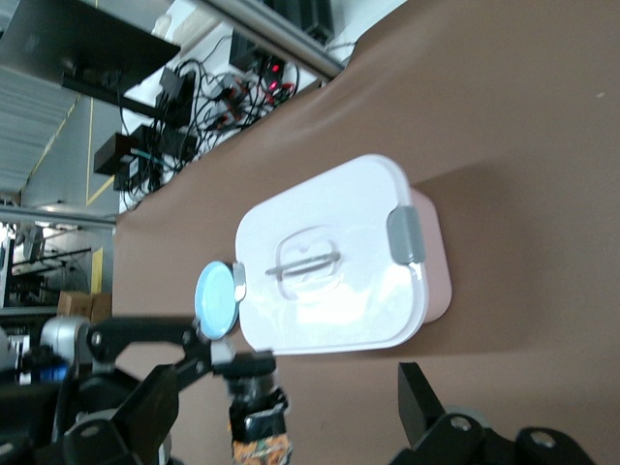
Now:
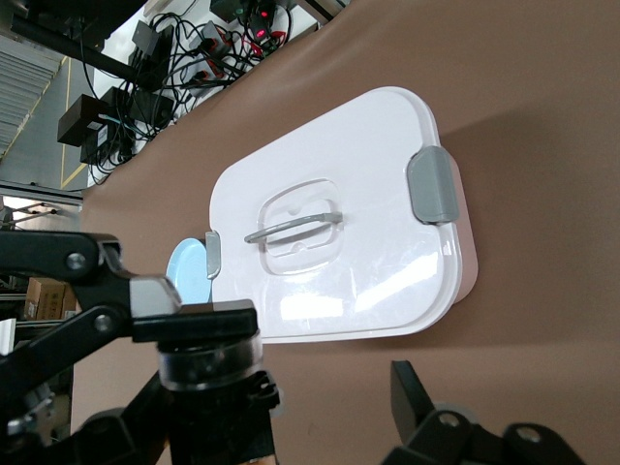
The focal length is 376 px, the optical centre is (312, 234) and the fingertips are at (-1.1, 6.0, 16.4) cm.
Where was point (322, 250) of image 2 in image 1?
[325, 281]
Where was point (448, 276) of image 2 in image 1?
[417, 303]
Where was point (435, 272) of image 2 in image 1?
[407, 300]
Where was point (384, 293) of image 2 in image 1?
[371, 315]
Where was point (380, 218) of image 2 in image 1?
[368, 258]
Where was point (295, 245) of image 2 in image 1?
[305, 276]
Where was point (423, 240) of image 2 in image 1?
[399, 276]
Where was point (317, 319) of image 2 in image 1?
[322, 335]
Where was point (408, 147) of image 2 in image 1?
[387, 205]
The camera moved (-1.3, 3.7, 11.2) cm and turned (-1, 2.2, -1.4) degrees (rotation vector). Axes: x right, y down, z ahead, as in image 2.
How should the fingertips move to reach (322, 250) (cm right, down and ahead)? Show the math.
Match in image 1: (325, 281)
Lens distortion: small
With the camera's turn undone = (325, 281) rotated by (1, -2.2, 1.4) degrees = (309, 274)
Disparity in y = 274 - 250 = 24 px
Pixels from centre = 274 - 234 = 40 px
Depth = (focal length * move down - pixels from centre * move ahead) / disparity = (376 * 3.7 - 40 * 11.2) / 24 = (1391.2 - 448) / 24 = 943.2 / 24 = 39.3 cm
Right of the camera = (x - centre x) * depth / focal length = (322 - 312) * 39.3 / 376 = 1.0 cm
Down from the camera = (y - centre y) * depth / focal length = (250 - 234) * 39.3 / 376 = 1.7 cm
Offset = (right, down, depth) - fingertips = (1.0, 1.7, 39.3) - (-1.1, 6.0, 16.4) = (2.1, -4.3, 22.9) cm
Between the fingers? no
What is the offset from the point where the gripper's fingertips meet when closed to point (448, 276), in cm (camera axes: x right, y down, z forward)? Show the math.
Match in image 1: (417, 303)
Lens distortion: small
With the camera's turn undone = (417, 303) rotated by (1, -2.2, 1.4) degrees = (400, 298)
Disparity in x = 400 - 448 = -48 px
Pixels from centre = 400 - 312 = 88 px
Depth = (focal length * move right - pixels from centre * move ahead) / disparity = (376 * (-1.3) - 88 * 11.2) / (-48) = (-488.8 - 985.6) / (-48) = -1474.4 / (-48) = 30.7 cm
Right of the camera = (x - centre x) * depth / focal length = (448 - 312) * 30.7 / 376 = 11.1 cm
Down from the camera = (y - centre y) * depth / focal length = (276 - 234) * 30.7 / 376 = 3.4 cm
Offset = (right, down, depth) - fingertips = (11.1, 3.4, 30.7) - (-1.1, 6.0, 16.4) = (12.2, -2.6, 14.3) cm
Between the fingers? no
